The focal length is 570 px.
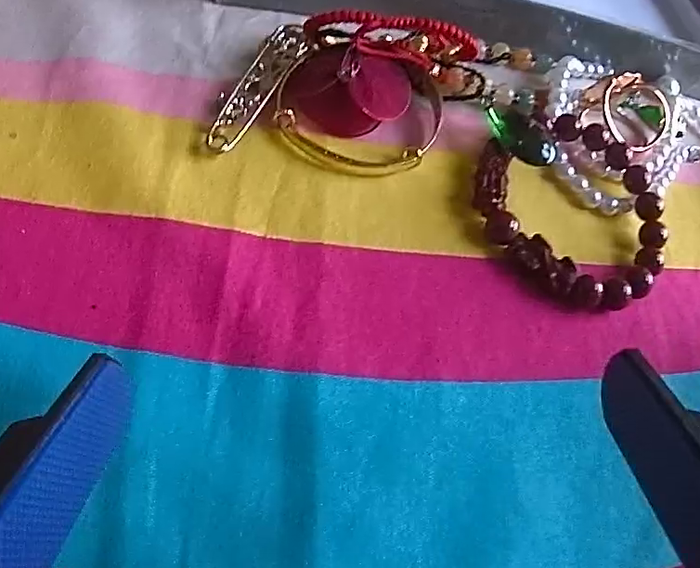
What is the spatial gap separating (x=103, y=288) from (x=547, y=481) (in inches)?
5.42

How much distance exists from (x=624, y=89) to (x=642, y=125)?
2.5cm

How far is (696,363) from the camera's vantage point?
0.577 ft

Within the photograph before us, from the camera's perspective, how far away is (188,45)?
216mm

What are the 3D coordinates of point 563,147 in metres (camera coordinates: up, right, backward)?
(0.053, 0.086, -0.214)

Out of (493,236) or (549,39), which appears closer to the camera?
(493,236)

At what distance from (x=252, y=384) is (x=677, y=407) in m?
0.105

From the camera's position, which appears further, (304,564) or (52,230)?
(52,230)

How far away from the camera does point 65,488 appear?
0.086 meters

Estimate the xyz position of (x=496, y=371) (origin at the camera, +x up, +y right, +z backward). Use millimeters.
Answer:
(-27, 43, -164)

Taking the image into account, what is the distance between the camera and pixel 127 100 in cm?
19.4

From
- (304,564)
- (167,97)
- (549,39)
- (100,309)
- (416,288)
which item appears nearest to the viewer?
(304,564)

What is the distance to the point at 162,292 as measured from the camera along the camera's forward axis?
16.0 centimetres

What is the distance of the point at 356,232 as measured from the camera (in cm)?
18.1

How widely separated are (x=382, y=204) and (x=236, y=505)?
0.106m

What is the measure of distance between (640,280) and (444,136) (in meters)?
0.090

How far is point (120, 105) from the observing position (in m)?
0.192

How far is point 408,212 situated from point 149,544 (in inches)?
5.09

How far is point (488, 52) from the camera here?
0.775 ft

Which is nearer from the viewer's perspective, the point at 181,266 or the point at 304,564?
the point at 304,564

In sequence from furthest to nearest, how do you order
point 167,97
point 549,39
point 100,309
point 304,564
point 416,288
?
point 549,39 > point 167,97 > point 416,288 > point 100,309 > point 304,564

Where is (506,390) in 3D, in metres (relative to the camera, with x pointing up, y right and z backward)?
(-0.032, 0.045, -0.162)

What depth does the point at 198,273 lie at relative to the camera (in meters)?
0.165
